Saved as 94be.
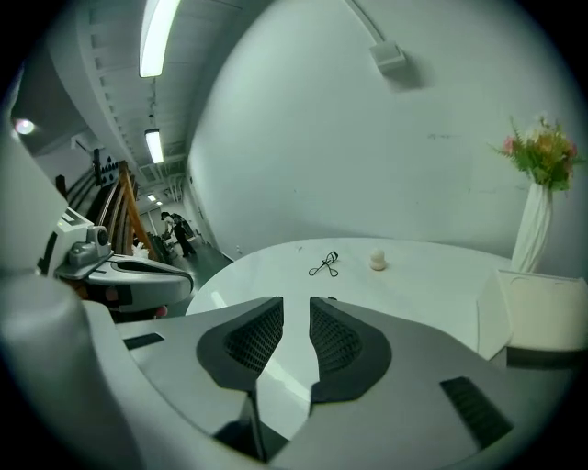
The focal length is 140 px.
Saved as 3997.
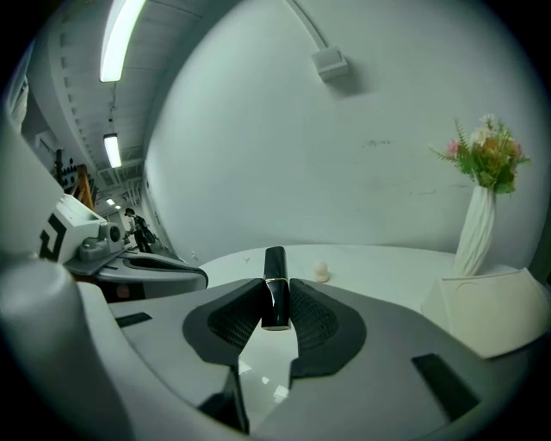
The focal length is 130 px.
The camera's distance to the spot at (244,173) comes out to 55.1 centimeters.
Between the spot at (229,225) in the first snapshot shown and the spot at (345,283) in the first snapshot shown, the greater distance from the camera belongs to the spot at (229,225) in the first snapshot shown.
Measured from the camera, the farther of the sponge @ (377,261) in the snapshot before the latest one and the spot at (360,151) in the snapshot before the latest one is the spot at (360,151) in the snapshot before the latest one.
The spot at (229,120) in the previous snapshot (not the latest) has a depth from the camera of 81.8 centimeters.
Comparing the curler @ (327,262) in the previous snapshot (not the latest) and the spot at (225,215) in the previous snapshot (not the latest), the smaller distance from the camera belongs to the curler @ (327,262) in the previous snapshot (not the latest).
